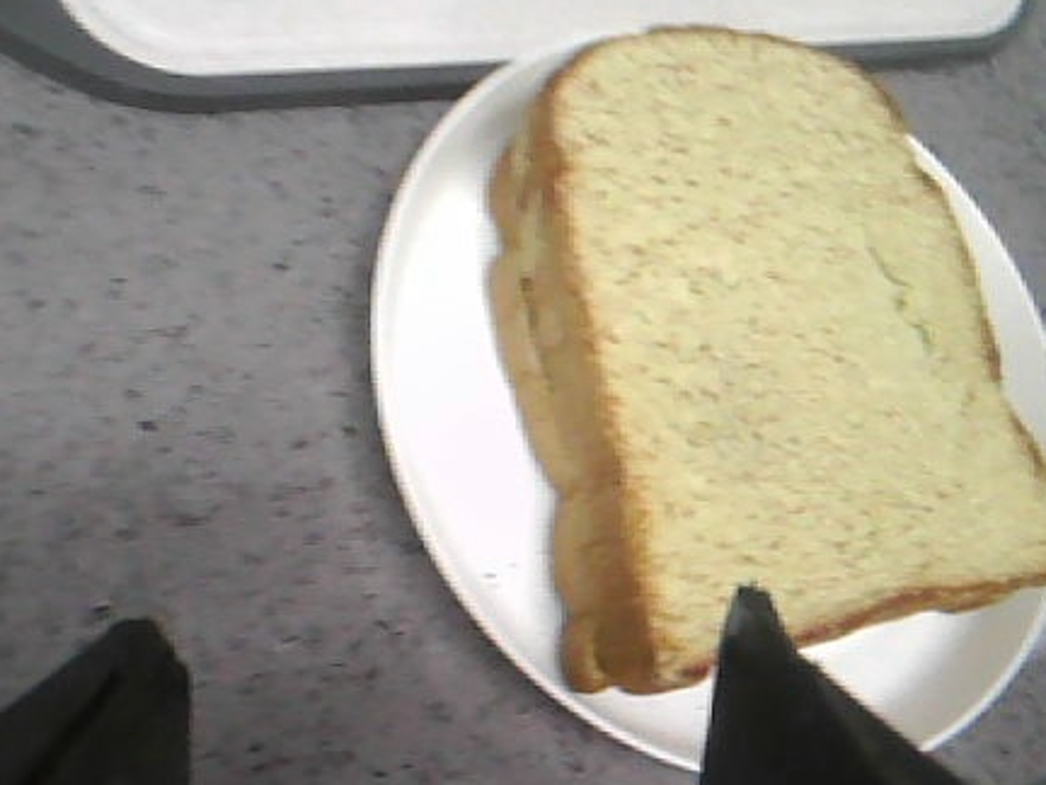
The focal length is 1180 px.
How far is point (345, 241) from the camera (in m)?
0.268
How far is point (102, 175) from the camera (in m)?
0.251
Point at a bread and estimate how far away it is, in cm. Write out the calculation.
Location: (749, 347)
Endpoints: (667, 29), (831, 634)
Apparent size = √((831 - 667)² + (634 - 29)²) = 627 px
Real size ≈ 14.1 cm
Depth = focal length × real size / apparent size = 1180 × 14.1 / 627 = 26.5 cm
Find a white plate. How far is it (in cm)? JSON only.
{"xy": [926, 669], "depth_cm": 27.8}
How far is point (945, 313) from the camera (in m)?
0.281
